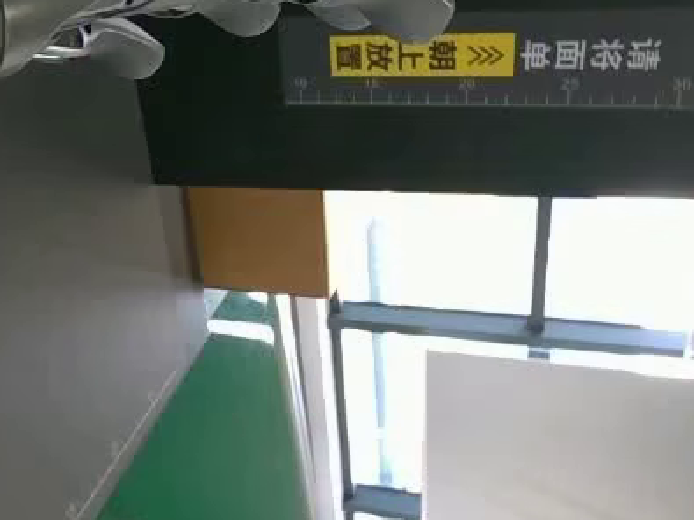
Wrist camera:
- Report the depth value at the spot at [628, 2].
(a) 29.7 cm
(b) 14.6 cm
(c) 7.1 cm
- (a) 29.7 cm
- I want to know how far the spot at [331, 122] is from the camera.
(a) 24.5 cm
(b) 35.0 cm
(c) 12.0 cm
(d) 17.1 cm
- (b) 35.0 cm
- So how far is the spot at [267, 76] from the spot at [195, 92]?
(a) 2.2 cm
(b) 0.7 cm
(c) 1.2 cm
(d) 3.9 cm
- (d) 3.9 cm
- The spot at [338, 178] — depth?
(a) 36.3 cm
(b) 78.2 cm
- (a) 36.3 cm
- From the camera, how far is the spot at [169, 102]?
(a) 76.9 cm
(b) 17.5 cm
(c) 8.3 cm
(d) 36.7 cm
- (d) 36.7 cm
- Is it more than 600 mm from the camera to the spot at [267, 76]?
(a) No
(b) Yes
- (a) No
